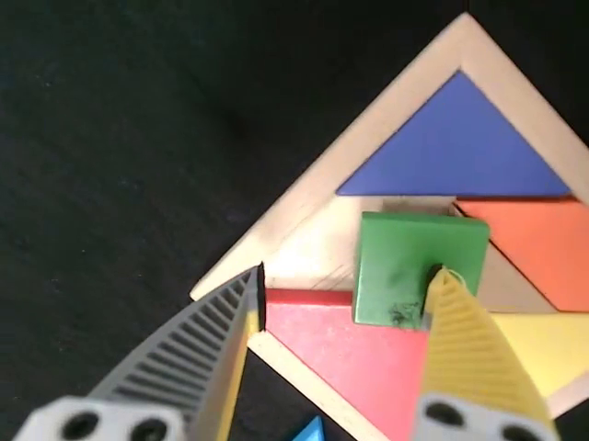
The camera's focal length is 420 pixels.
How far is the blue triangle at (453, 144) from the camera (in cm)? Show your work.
Physical size ≈ 3.4 cm
Opposite edges: (453, 75), (453, 195)
Size in the image = 195 − 75 = 120 px
Distance from the camera = focal length × physical size / size in the image = 420 × 3.4 / 120 = 11.9 cm
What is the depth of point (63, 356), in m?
0.17
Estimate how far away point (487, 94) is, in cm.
11.3
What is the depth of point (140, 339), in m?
0.16
